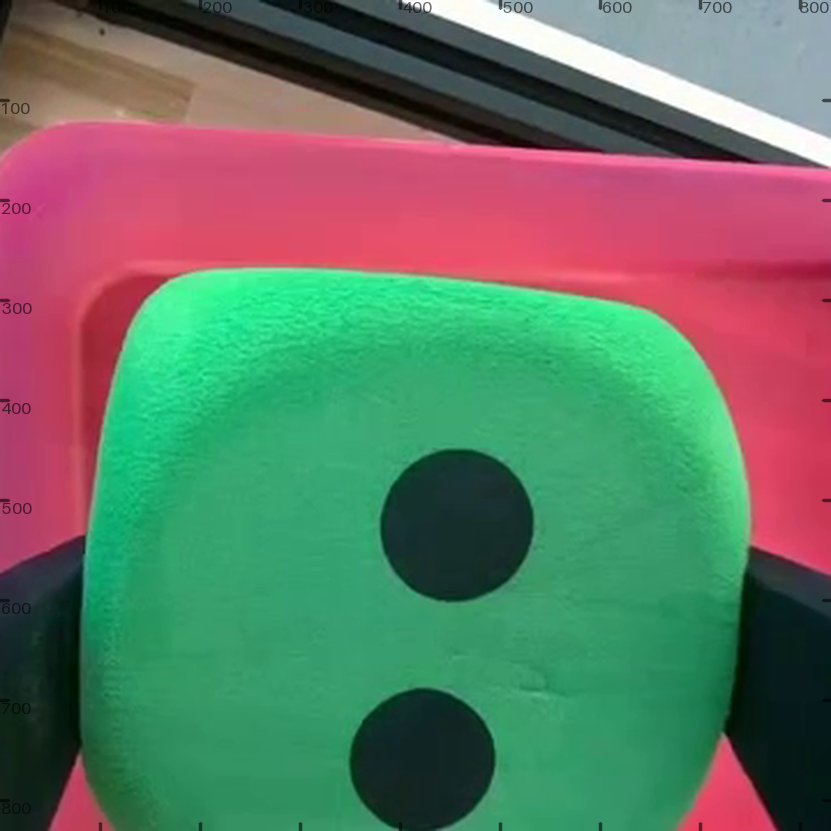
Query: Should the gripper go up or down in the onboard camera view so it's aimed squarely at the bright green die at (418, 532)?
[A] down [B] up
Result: [B]
